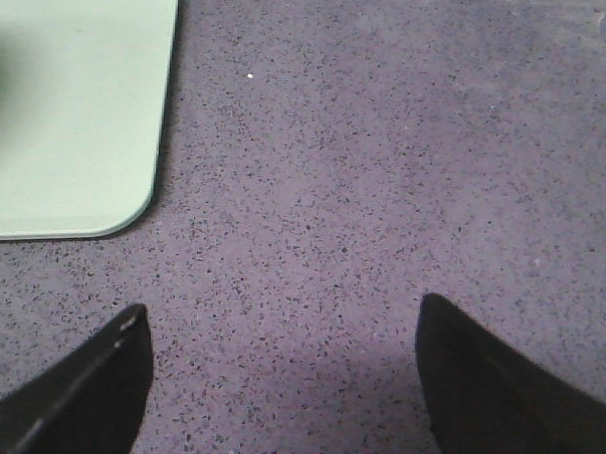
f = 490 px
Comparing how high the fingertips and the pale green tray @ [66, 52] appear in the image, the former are lower.
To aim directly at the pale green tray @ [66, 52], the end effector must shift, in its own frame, up.
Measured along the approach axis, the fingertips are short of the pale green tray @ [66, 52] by 12.5in.
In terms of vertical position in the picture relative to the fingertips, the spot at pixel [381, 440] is further down.
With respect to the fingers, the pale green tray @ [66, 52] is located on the left.
